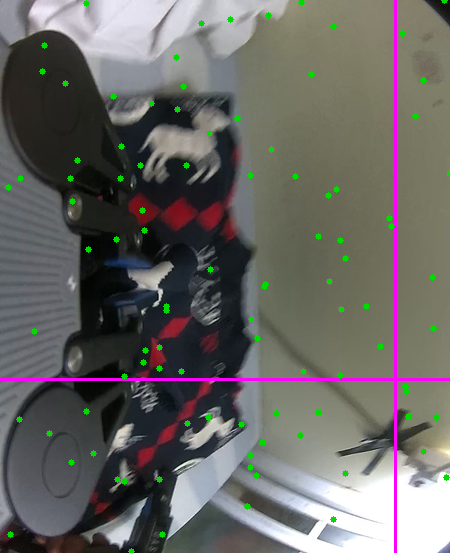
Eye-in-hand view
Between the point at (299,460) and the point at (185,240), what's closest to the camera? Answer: the point at (185,240)
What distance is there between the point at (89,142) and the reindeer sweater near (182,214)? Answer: 5 inches
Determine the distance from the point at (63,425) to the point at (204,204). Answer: 7 inches
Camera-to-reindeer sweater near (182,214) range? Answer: 7 inches
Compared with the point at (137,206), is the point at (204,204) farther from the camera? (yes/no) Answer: yes
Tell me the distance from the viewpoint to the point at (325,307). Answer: 12 inches
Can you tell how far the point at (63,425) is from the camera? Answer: 2 inches
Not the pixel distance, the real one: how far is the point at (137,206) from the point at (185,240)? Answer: 2 inches
